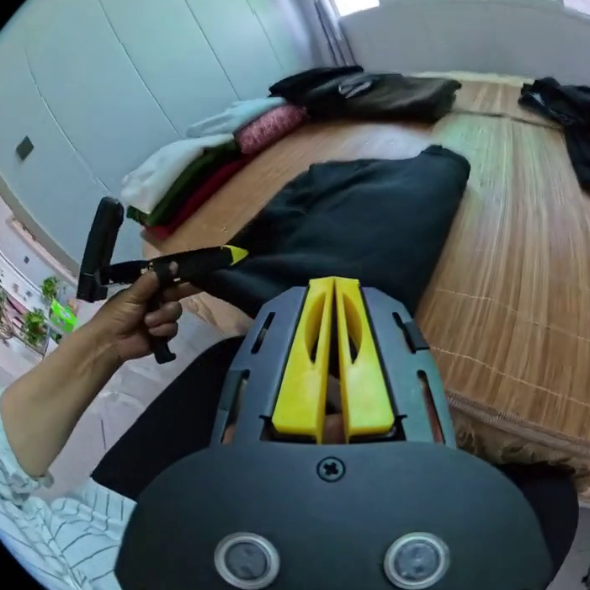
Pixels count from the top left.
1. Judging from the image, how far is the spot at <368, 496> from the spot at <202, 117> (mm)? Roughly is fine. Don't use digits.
One thousand eight hundred ninety-six millimetres
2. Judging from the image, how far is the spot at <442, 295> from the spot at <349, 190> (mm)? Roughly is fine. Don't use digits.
Two hundred seven millimetres
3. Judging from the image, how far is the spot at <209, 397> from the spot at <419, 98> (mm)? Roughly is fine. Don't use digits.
Eight hundred eighteen millimetres
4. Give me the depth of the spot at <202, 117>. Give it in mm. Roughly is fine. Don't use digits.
One thousand two hundred ninety-five millimetres
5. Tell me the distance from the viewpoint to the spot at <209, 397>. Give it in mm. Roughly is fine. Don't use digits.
Two hundred sixty-one millimetres
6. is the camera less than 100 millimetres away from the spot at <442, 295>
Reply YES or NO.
NO
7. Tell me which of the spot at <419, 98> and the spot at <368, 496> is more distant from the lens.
The spot at <419, 98>
